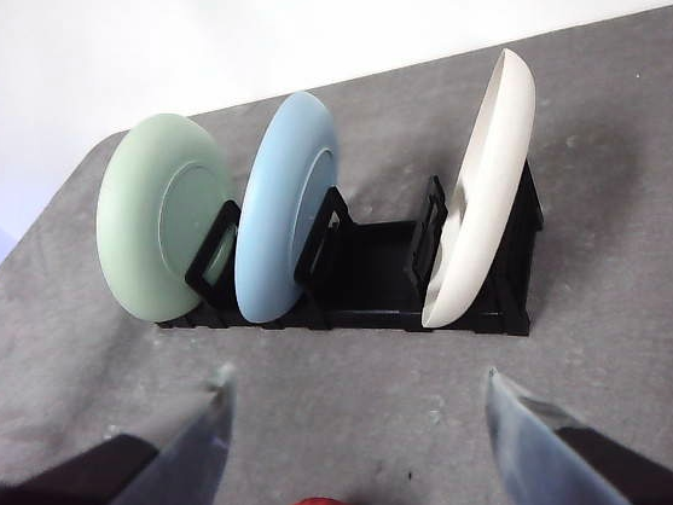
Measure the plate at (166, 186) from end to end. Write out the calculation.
Actual size ≈ 18.8 cm
Opposite edges: (128, 309), (190, 120)
Apparent size = √((190 − 128)² + (309 − 120)²) = 199 px
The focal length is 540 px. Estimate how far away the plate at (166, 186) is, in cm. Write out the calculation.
Depth = focal length × actual size / apparent size = 540 × 18.8 / 199 = 51.0 cm
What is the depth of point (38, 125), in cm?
103.7
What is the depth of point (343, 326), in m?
0.497
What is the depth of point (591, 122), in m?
0.521
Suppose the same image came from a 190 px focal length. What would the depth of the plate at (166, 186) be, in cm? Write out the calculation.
Depth = focal length × actual size / apparent size = 190 × 18.8 / 199 = 17.9 cm
